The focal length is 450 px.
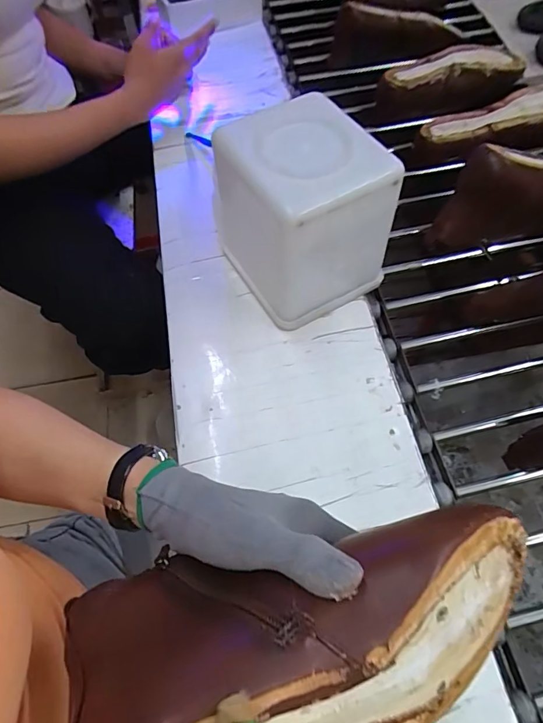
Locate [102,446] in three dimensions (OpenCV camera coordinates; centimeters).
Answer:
(-11.5, 5.8, 30.4)

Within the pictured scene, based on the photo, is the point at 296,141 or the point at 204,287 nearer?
the point at 296,141

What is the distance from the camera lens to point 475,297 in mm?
560

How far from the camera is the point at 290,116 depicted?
0.44m

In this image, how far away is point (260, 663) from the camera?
0.613ft

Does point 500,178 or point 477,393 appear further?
point 477,393

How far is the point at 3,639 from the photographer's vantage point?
206 millimetres

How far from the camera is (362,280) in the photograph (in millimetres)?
520

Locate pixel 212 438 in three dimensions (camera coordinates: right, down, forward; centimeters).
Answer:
(-5.8, 7.7, 44.9)

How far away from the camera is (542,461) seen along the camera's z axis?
462mm

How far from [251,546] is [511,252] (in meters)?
0.59

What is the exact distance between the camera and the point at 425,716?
21.2 centimetres

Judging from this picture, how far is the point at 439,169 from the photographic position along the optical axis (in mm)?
716

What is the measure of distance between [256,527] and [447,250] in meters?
0.53

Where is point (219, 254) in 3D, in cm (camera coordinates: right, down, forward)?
(-6.5, -13.5, 56.5)

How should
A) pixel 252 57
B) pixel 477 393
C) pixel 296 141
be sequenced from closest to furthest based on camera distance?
pixel 296 141 < pixel 477 393 < pixel 252 57

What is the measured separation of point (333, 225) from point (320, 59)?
68.6cm

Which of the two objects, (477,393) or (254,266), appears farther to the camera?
(477,393)

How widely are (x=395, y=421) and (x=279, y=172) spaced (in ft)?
0.86

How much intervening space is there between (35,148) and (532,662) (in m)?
0.88

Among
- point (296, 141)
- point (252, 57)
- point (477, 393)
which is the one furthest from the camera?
point (252, 57)

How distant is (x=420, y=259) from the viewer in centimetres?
60.6

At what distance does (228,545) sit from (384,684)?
0.309 feet
